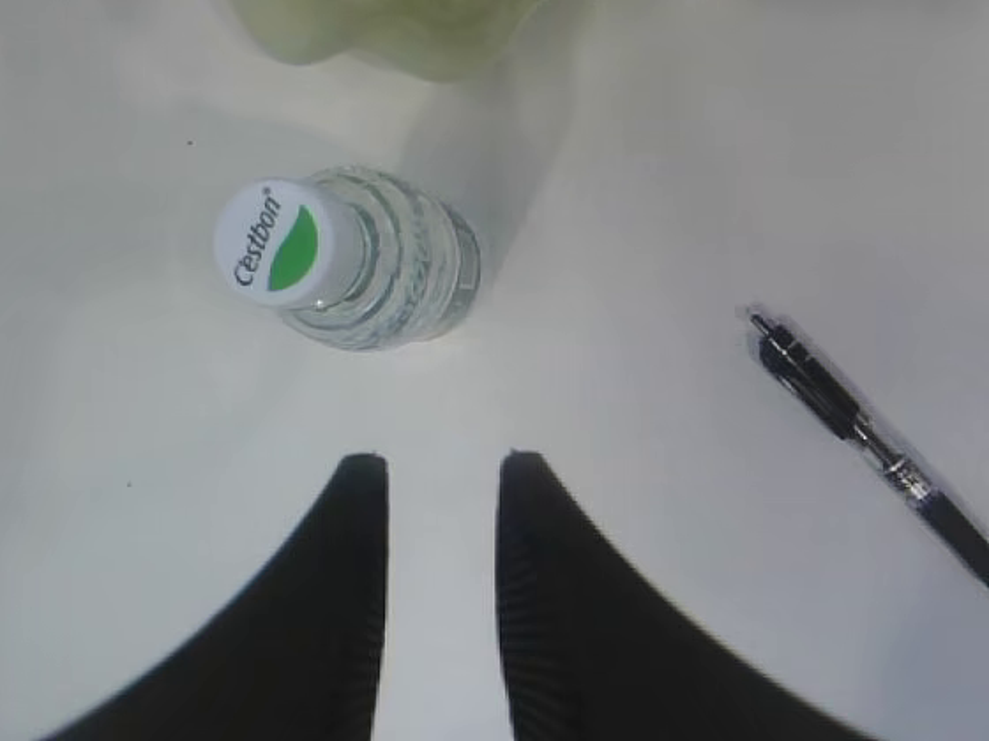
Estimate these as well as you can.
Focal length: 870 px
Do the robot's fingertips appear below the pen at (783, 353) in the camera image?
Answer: Yes
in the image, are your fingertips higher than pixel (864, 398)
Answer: No
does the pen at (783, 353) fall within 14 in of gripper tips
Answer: Yes
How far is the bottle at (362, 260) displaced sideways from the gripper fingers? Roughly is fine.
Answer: Left by 2 cm
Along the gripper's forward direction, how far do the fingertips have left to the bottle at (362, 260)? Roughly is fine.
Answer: 11 cm
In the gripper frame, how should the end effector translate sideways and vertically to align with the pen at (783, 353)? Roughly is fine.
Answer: Right by 14 cm; down by 7 cm
